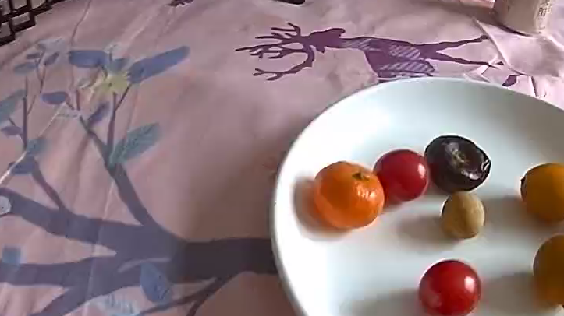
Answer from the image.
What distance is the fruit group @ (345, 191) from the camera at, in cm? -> Maybe 24.7 centimeters.
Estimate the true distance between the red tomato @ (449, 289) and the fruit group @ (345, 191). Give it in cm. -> Around 7.4 centimeters, point to point.
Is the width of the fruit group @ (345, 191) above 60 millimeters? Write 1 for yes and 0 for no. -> 0
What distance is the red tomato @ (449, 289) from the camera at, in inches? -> Looks like 8.4 inches.
